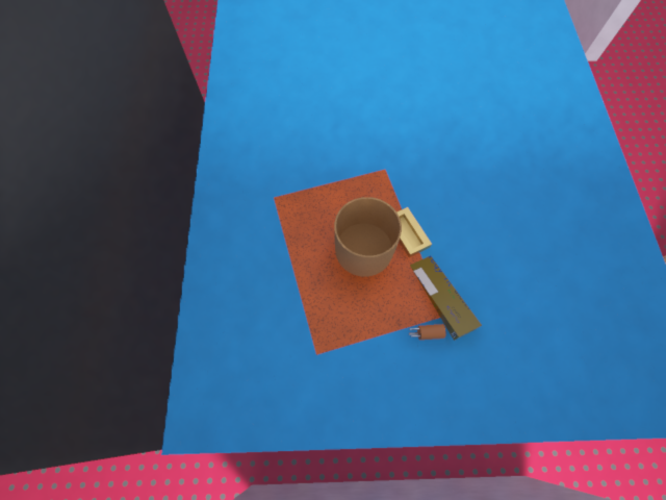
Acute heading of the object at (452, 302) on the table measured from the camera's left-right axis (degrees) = 65°
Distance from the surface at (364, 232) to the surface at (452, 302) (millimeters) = 216 mm
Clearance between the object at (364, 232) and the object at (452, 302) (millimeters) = 38 mm
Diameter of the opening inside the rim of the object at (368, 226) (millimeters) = 113 mm
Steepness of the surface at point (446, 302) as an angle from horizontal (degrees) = 11°
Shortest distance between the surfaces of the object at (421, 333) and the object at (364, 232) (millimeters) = 122 mm
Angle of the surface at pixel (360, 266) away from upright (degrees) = 1°
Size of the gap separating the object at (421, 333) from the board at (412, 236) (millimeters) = 140 mm
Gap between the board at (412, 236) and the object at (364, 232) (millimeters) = 13 mm
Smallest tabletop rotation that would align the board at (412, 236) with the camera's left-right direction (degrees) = 63°
